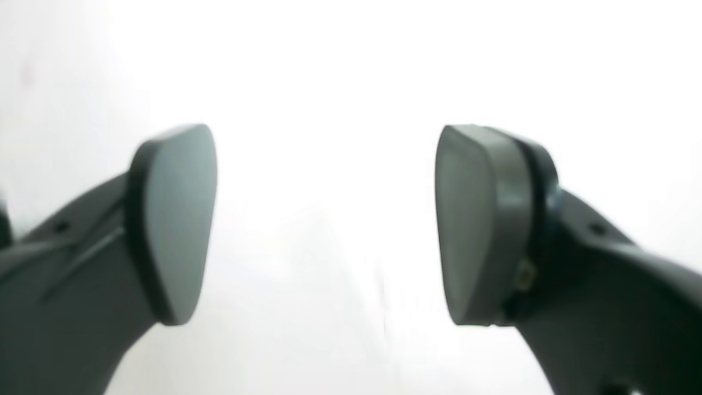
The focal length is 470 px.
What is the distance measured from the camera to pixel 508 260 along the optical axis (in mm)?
81

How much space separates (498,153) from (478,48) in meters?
0.176

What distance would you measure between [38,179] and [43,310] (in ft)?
0.805

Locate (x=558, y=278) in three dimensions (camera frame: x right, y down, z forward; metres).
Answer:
(0.035, 0.014, 0.081)

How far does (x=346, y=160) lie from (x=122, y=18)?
0.205m

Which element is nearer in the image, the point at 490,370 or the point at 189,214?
the point at 189,214

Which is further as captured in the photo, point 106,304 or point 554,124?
point 554,124

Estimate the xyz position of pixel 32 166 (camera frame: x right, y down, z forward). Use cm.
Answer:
(-19.0, -1.8, 27.3)

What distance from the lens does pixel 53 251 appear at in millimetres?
69

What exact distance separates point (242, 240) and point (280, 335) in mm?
48

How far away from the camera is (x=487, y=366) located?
17.8 cm

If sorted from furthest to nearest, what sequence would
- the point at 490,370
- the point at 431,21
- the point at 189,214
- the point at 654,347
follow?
the point at 431,21, the point at 490,370, the point at 189,214, the point at 654,347

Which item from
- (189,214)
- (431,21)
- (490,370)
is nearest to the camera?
(189,214)

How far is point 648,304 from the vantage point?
65 millimetres

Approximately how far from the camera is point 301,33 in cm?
26.9

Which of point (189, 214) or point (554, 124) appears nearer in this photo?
point (189, 214)

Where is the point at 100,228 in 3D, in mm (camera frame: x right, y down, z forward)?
(-42, 5, 77)

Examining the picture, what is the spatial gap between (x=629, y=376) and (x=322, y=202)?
163 millimetres

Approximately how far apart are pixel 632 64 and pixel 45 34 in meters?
0.367

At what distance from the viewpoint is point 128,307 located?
0.274ft

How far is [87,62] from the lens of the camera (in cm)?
30.0

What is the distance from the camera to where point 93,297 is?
75 mm

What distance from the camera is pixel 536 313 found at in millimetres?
87
